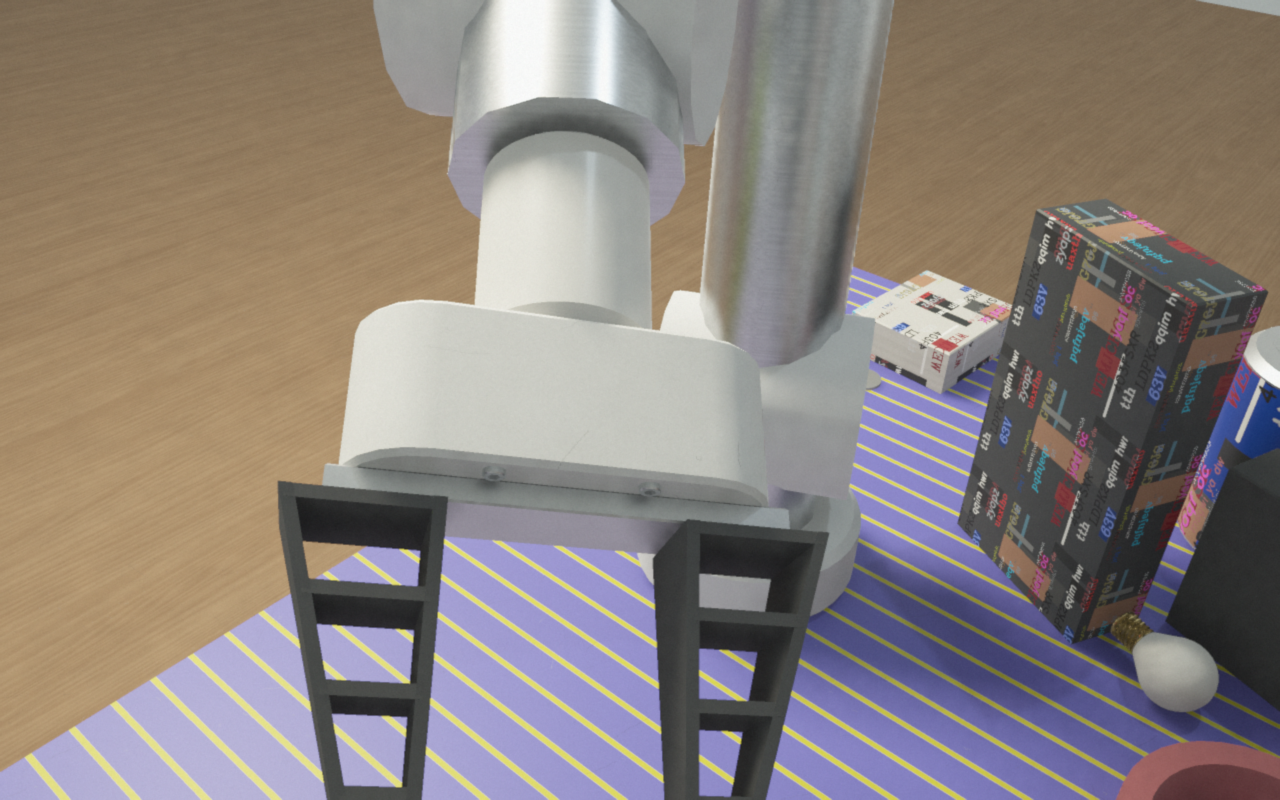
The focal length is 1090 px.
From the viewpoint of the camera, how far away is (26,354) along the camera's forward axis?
6.541 ft

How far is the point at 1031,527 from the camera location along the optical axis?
508mm

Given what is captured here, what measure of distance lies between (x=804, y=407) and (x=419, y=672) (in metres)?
0.262

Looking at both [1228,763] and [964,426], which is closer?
[1228,763]

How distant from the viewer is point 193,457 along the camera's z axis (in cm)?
175.7

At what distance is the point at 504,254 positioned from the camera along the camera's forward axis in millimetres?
257

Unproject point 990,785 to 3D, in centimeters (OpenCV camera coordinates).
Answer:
(13.9, 15.3, 43.3)

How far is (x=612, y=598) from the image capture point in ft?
1.683

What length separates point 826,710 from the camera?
0.462 meters

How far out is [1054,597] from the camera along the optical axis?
501 mm

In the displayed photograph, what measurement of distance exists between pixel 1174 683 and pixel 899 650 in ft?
0.366

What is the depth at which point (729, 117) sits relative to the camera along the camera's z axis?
0.420 m

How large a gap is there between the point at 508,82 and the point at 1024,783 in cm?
33.9

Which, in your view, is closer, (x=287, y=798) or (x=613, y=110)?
(x=613, y=110)

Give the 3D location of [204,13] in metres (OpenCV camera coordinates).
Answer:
(-1.537, -1.364, 3.859)

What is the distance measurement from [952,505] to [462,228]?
203.8 cm

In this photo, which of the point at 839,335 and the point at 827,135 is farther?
the point at 839,335
